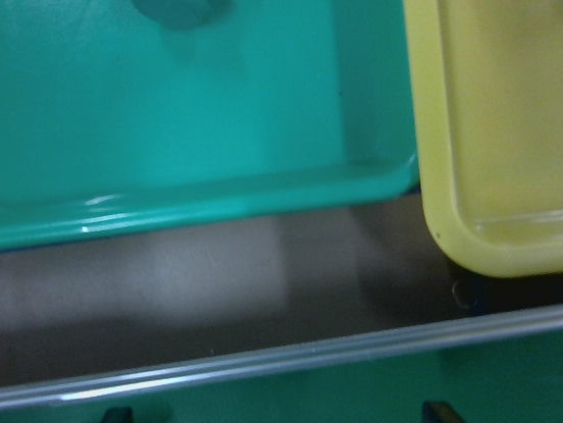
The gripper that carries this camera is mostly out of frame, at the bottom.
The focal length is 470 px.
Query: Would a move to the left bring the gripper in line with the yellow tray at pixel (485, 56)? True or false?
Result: false
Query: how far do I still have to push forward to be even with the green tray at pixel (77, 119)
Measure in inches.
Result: 4.0 in in the pointing direction.
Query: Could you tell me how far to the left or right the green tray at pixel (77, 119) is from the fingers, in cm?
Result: It's 9.7 cm to the left.
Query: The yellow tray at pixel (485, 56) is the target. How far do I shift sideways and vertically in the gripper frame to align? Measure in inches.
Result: The gripper should go 4.3 in to the right and 5.6 in up.
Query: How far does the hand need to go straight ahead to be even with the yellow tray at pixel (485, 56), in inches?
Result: Approx. 3.5 in.
